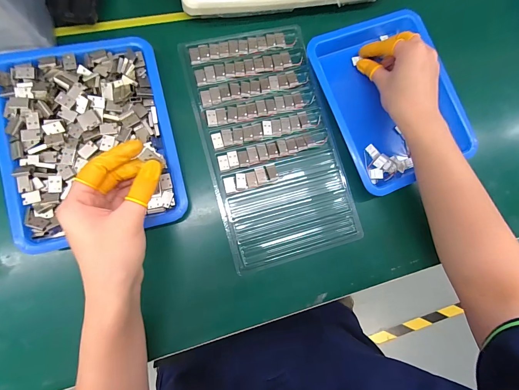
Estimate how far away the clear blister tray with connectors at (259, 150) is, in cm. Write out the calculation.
Opposite edges: (236, 34), (300, 258)
True span ≈ 29.1 cm
Span in the image = √((300 − 236)² + (258 − 34)²) = 233 px
Focal length ≈ 270 px
Depth = focal length × true span ÷ span in the image = 270 × 29.1 ÷ 233 = 33.7 cm
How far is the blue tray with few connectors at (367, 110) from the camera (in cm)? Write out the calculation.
Opposite edges: (346, 26), (414, 182)
True span ≈ 22.3 cm
Span in the image = √((414 − 346)² + (182 − 26)²) = 170 px
Depth = focal length × true span ÷ span in the image = 270 × 22.3 ÷ 170 = 35.4 cm
